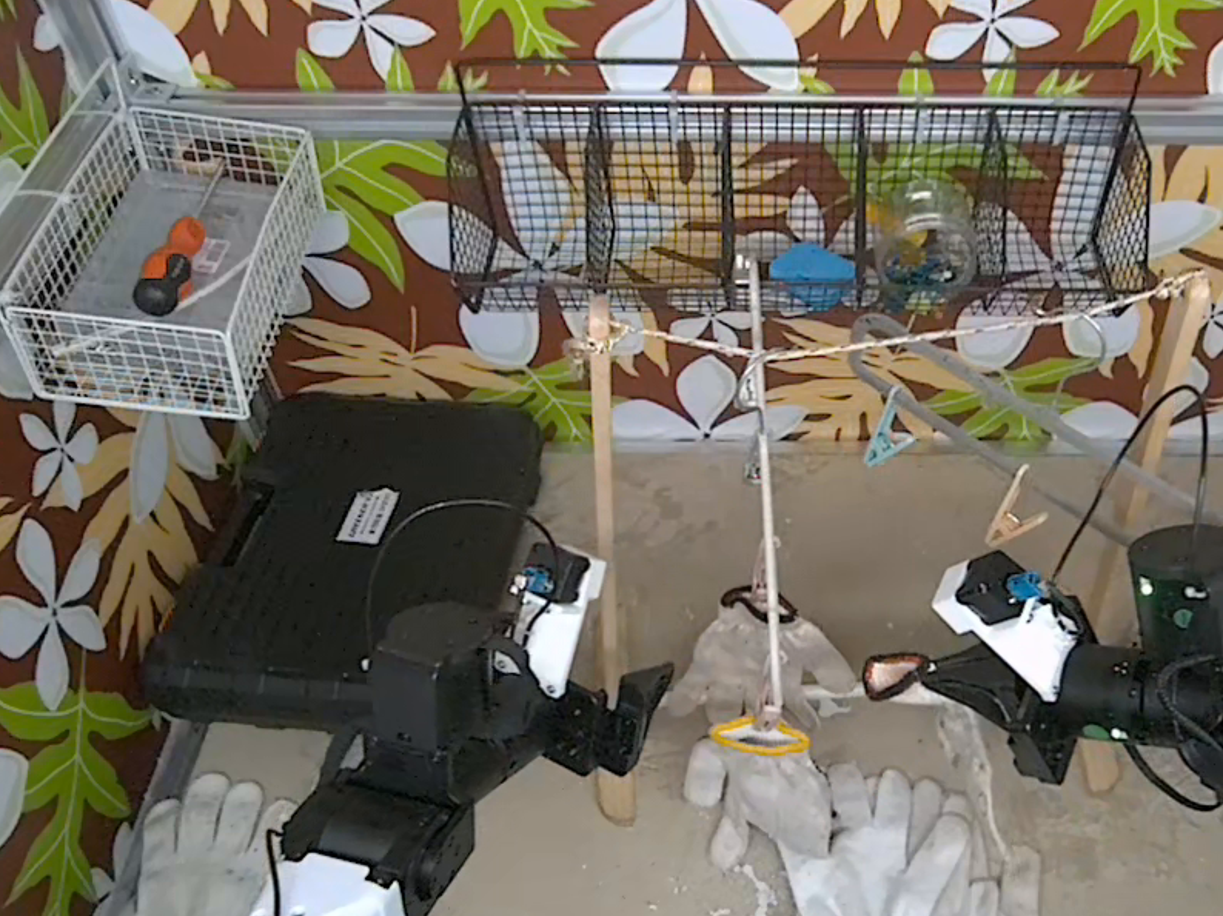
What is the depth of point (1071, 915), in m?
0.92
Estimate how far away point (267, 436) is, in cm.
116.9
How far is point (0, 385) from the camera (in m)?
0.81
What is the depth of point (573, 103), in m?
0.93
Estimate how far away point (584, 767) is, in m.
0.73
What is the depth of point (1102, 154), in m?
0.95
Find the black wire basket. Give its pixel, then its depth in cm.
(683, 183), 100.7 cm
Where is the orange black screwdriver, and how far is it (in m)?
(168, 274), 0.811 m
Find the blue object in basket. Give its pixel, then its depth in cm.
(807, 273), 95.9 cm
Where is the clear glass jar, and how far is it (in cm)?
(931, 253), 99.5 cm
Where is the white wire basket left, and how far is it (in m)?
(156, 254), 0.817 m
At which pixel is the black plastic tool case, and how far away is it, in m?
(308, 584), 1.034 m
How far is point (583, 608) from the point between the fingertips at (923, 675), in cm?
22.8
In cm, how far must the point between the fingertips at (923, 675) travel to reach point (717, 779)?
23.5
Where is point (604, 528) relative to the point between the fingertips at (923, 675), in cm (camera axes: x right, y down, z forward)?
-22.0, -9.9, 5.8
